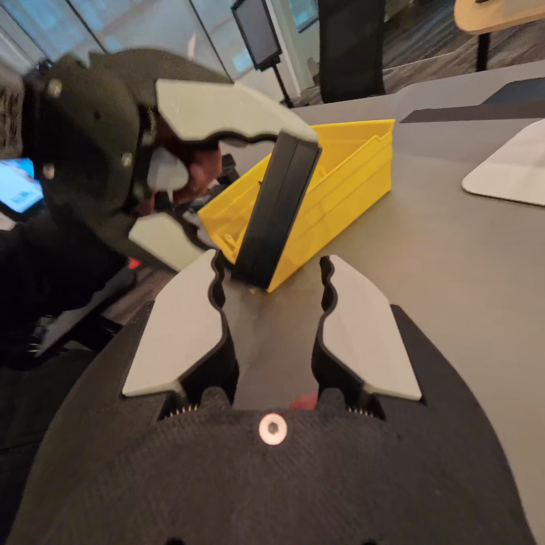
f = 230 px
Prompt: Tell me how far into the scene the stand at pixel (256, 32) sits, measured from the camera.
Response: I'd say 135.1 cm.

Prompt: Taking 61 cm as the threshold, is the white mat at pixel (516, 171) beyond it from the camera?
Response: No.

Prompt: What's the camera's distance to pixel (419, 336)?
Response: Somewhere near 7.6 cm.

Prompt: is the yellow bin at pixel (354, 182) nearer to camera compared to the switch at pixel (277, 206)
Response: No.

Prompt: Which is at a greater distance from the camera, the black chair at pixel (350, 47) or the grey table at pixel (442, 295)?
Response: The black chair lies farther out.

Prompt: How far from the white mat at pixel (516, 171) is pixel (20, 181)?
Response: It's about 214.3 cm.

